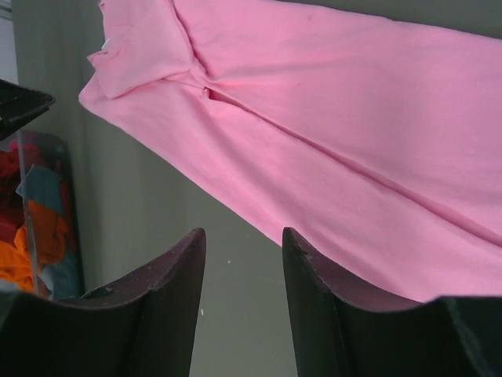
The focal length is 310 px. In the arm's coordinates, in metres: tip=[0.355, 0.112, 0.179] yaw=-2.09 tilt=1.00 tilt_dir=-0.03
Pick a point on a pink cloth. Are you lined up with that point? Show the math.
Pink cloth: pixel (343, 127)
Going straight down, the gripper lands at: (347, 208)
Error right in the image ≈ -0.004 m
Error up in the image ≈ 0.074 m
Image right, in the arm's axes = (cos(yaw), sin(yaw)) = (cos(-2.09), sin(-2.09)) = (-0.496, -0.868)
Image up, in the arm's axes = (-sin(yaw), cos(yaw)) = (0.868, -0.496)
Move = error right × image right + error up × image up = -0.004 × (-0.496, -0.868) + 0.074 × (0.868, -0.496) = (0.066, -0.033) m
Target = tip + move = (0.355, 0.112) + (0.066, -0.033) = (0.421, 0.079) m
Distance to move = √(0.066² + (-0.033)²) = 0.074 m
Lined up (within 0.02 m)? 0.074 ≥ 0.02, so no
